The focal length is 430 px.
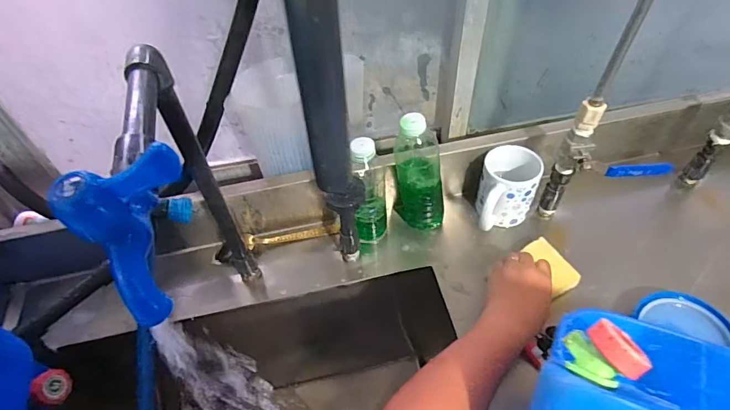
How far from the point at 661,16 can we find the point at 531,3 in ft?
0.817

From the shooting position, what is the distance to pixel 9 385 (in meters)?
0.415

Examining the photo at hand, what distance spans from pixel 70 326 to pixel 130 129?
0.437 meters

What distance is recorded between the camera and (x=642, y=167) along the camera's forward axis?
0.546 m

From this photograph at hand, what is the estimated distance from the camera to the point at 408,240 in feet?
2.283

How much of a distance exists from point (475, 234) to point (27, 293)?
2.247 ft

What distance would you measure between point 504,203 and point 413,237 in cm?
15.3

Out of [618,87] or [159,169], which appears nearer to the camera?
[159,169]

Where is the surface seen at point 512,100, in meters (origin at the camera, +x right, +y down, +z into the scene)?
(0.245, -0.172, 0.714)

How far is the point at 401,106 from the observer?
726 mm

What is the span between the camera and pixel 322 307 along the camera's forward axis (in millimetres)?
877

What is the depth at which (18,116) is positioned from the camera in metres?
0.596

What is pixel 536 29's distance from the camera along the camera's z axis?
629mm

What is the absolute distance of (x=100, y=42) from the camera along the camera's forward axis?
22.95 inches

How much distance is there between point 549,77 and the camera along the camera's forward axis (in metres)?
0.699

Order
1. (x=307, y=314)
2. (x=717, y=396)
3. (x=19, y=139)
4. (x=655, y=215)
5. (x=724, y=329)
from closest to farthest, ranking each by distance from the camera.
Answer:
(x=717, y=396) < (x=724, y=329) < (x=19, y=139) < (x=655, y=215) < (x=307, y=314)

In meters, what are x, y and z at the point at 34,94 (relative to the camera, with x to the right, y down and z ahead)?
(-0.448, -0.150, 0.585)

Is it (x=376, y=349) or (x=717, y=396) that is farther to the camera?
(x=376, y=349)

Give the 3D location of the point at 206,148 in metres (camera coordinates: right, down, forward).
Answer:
(-0.215, -0.077, 0.584)

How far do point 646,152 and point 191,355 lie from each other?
77.7cm

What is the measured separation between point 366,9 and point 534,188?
0.349 metres

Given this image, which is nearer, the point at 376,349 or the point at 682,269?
the point at 682,269

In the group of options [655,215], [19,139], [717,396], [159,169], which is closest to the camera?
[159,169]
